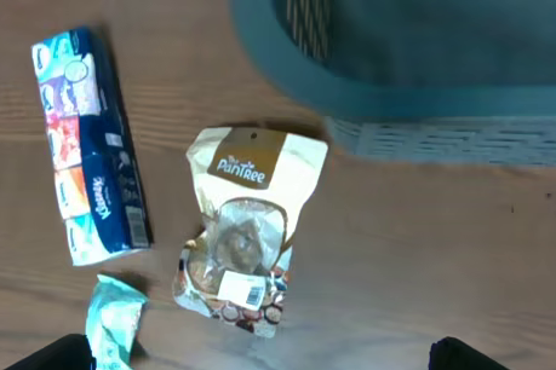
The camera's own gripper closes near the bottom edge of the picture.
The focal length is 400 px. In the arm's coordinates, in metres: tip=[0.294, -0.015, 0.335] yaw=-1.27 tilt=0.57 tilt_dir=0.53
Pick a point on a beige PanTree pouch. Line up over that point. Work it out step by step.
Beige PanTree pouch: pixel (254, 165)
Going straight down, the gripper lands at: (303, 278)
Error right in the picture ≈ -0.047 m
Error up in the picture ≈ 0.118 m
Picture right, in the arm's axes = (cos(yaw), sin(yaw)) = (cos(-1.27), sin(-1.27)) = (0.296, -0.955)
Picture up, in the arm's axes = (-sin(yaw), cos(yaw)) = (0.955, 0.296)
Move = error right * picture right + error up * picture up = -0.047 * (0.296, -0.955) + 0.118 * (0.955, 0.296) = (0.099, 0.080) m
Goal = tip + move = (0.294, -0.015) + (0.099, 0.080) = (0.393, 0.065) m
Distance to move = sqrt(0.099^2 + 0.080^2) = 0.127 m
Lined up before moving (within 0.02 m)? 0.127 >= 0.02, so no
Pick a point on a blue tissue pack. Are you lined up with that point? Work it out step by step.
Blue tissue pack: pixel (99, 194)
Going straight down, the gripper lands at: (303, 278)
Error right in the picture ≈ -0.213 m
Error up in the picture ≈ 0.089 m
Picture right, in the arm's axes = (cos(yaw), sin(yaw)) = (cos(-1.27), sin(-1.27)) = (0.296, -0.955)
Picture up, in the arm's axes = (-sin(yaw), cos(yaw)) = (0.955, 0.296)
Move = error right * picture right + error up * picture up = -0.213 * (0.296, -0.955) + 0.089 * (0.955, 0.296) = (0.022, 0.230) m
Goal = tip + move = (0.294, -0.015) + (0.022, 0.230) = (0.316, 0.215) m
Distance to move = sqrt(0.022^2 + 0.230^2) = 0.231 m
Lined up (within 0.02 m)? 0.231 >= 0.02, so no
